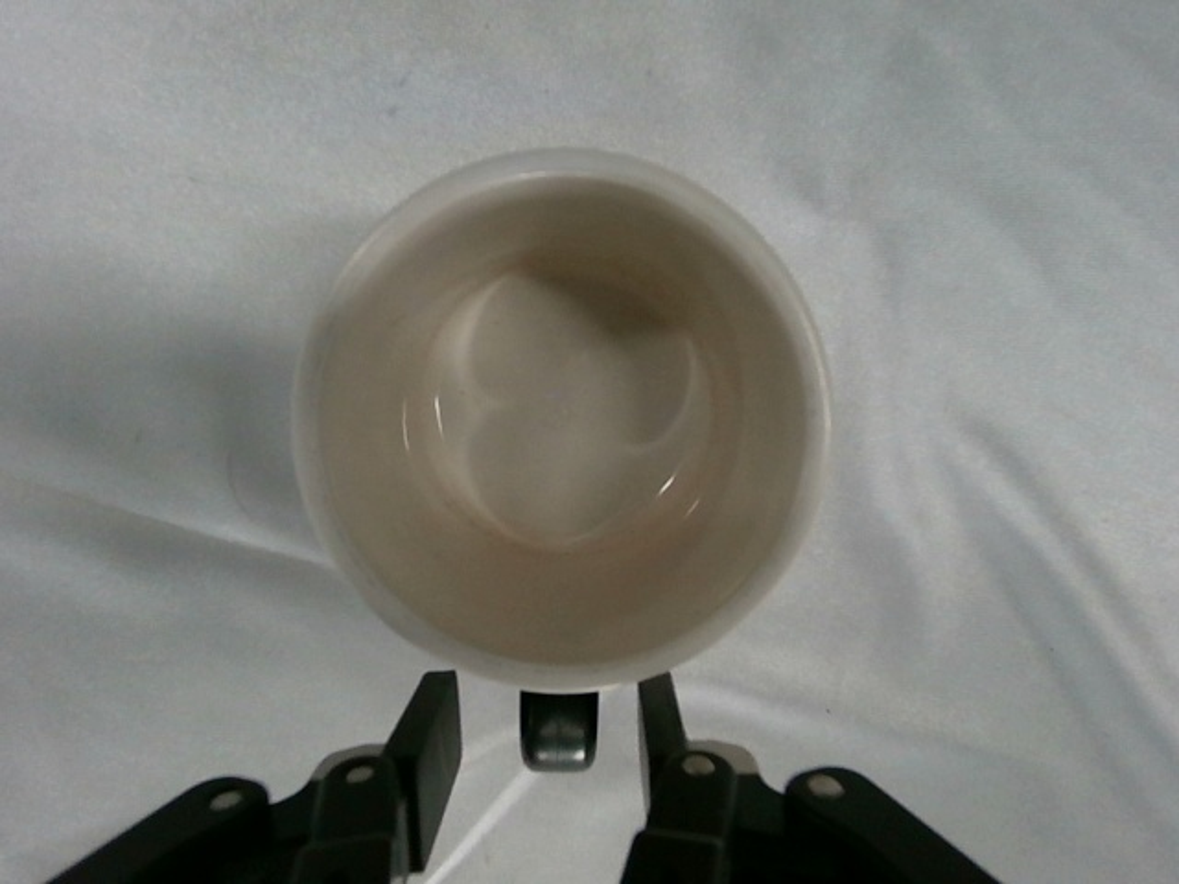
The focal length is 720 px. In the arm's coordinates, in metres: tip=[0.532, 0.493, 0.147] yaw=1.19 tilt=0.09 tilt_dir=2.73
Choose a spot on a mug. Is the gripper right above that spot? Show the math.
Mug: pixel (562, 413)
Going straight down, the gripper lands at: (553, 659)
Offset right in the picture ≈ 0.002 m
Offset up in the picture ≈ 0.068 m
Picture right, in the arm's axes = (cos(yaw), sin(yaw)) = (cos(1.19), sin(1.19)) = (0.372, 0.928)
Picture up, in the arm's axes = (-sin(yaw), cos(yaw)) = (-0.928, 0.372)
Move = offset right × picture right + offset up × picture up = 0.002 × (0.372, 0.928) + 0.068 × (-0.928, 0.372) = (-0.062, 0.027) m
New position = tip + move = (0.532, 0.493) + (-0.062, 0.027) = (0.470, 0.520) m
Length of the move = √((-0.062)² + 0.027²) = 0.068 m
Lined up (within 0.02 m)? 0.068 ≥ 0.02, so no
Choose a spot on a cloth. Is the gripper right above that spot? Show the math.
Cloth: pixel (955, 166)
Going straight down, the gripper lands at: (553, 659)
Offset right in the picture ≈ 0.144 m
Offset up in the picture ≈ 0.156 m
Picture right, in the arm's axes = (cos(yaw), sin(yaw)) = (cos(1.19), sin(1.19)) = (0.372, 0.928)
Picture up, in the arm's axes = (-sin(yaw), cos(yaw)) = (-0.928, 0.372)
Move = offset right × picture right + offset up × picture up = 0.144 × (0.372, 0.928) + 0.156 × (-0.928, 0.372) = (-0.091, 0.192) m
New position = tip + move = (0.532, 0.493) + (-0.091, 0.192) = (0.441, 0.685) m
Length of the move = √((-0.091)² + 0.192²) = 0.212 m
Lined up (within 0.02 m)? 0.212 ≥ 0.02, so no
